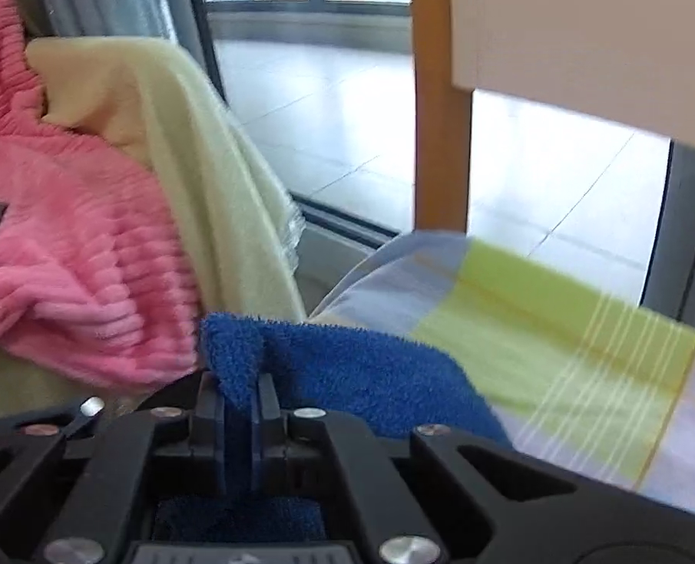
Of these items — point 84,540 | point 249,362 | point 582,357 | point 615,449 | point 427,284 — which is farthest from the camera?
point 427,284

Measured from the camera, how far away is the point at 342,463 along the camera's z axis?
0.079 meters

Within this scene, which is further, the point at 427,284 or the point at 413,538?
the point at 427,284

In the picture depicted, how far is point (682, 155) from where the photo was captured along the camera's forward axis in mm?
566

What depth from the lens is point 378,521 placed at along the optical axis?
0.066 m

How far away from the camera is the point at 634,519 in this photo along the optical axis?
63mm

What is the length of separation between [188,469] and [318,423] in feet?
0.074

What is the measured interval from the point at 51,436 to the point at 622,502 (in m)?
0.082

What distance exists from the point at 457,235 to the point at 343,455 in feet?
1.194

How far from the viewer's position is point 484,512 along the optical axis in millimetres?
67

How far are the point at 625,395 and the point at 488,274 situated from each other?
13.2 centimetres

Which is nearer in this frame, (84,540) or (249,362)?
(84,540)

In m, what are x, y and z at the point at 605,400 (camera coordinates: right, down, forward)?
(0.159, 0.072, 0.320)

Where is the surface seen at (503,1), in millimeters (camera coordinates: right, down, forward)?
(102, -168, 316)

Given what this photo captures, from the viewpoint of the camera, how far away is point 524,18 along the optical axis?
1.024 ft

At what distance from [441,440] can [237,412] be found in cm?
4.1

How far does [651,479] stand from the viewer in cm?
27.0

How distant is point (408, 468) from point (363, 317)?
322 mm

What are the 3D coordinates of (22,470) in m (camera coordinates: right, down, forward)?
(-0.043, 0.026, 0.066)

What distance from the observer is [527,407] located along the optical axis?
0.327 m

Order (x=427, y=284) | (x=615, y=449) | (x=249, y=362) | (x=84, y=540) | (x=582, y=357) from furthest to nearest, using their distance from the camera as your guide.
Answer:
(x=427, y=284) → (x=582, y=357) → (x=615, y=449) → (x=249, y=362) → (x=84, y=540)

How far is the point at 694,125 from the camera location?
10.79 inches

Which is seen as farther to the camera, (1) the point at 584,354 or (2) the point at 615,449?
(1) the point at 584,354
